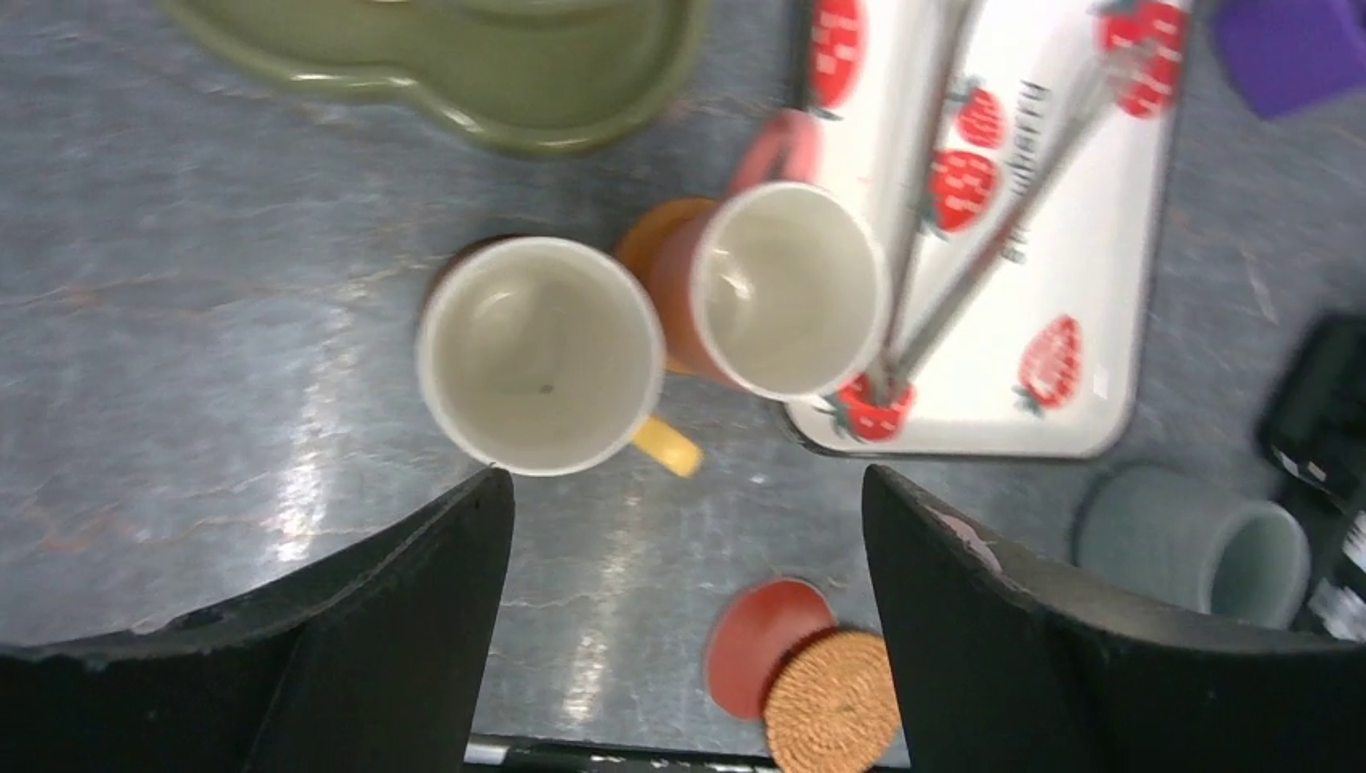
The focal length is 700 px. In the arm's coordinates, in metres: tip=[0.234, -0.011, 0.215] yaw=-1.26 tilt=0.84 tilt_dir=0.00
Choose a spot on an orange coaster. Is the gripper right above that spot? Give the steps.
Orange coaster: pixel (638, 248)
Spot straight below the gripper: (566, 398)
Gap right in the picture ≈ 0.042 m
Gap up in the picture ≈ 0.068 m
Picture right, in the arm's axes = (cos(yaw), sin(yaw)) = (cos(-1.26), sin(-1.26)) = (0.306, -0.952)
Picture up, in the arm's axes = (-sin(yaw), cos(yaw)) = (0.952, 0.306)
Move = gap right × picture right + gap up × picture up = 0.042 × (0.306, -0.952) + 0.068 × (0.952, 0.306) = (0.078, -0.019) m
Target = tip + move = (0.234, -0.011) + (0.078, -0.019) = (0.312, -0.030) m
Distance to move = √(0.078² + (-0.019)²) = 0.080 m
Lined up (within 0.02 m)? 0.080 ≥ 0.02, so no
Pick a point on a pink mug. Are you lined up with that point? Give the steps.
Pink mug: pixel (765, 282)
Spot straight below the gripper: (566, 398)
Gap right in the picture ≈ 0.091 m
Gap up in the picture ≈ 0.050 m
Picture right, in the arm's axes = (cos(yaw), sin(yaw)) = (cos(-1.26), sin(-1.26)) = (0.306, -0.952)
Picture up, in the arm's axes = (-sin(yaw), cos(yaw)) = (0.952, 0.306)
Move = gap right × picture right + gap up × picture up = 0.091 × (0.306, -0.952) + 0.050 × (0.952, 0.306) = (0.075, -0.071) m
Target = tip + move = (0.234, -0.011) + (0.075, -0.071) = (0.309, -0.082) m
Distance to move = √(0.075² + (-0.071)²) = 0.103 m
Lined up (within 0.02 m)? 0.103 ≥ 0.02, so no
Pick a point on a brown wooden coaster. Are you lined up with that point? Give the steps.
Brown wooden coaster: pixel (832, 715)
Spot straight below the gripper: (566, 398)
Gap right in the picture ≈ 0.160 m
Gap up in the picture ≈ -0.204 m
Picture right, in the arm's axes = (cos(yaw), sin(yaw)) = (cos(-1.26), sin(-1.26)) = (0.306, -0.952)
Picture up, in the arm's axes = (-sin(yaw), cos(yaw)) = (0.952, 0.306)
Move = gap right × picture right + gap up × picture up = 0.160 × (0.306, -0.952) + (-0.204) × (0.952, 0.306) = (-0.145, -0.215) m
Target = tip + move = (0.234, -0.011) + (-0.145, -0.215) = (0.089, -0.226) m
Distance to move = √((-0.145)² + (-0.215)²) = 0.259 m
Lined up (within 0.02 m)? 0.259 ≥ 0.02, so no
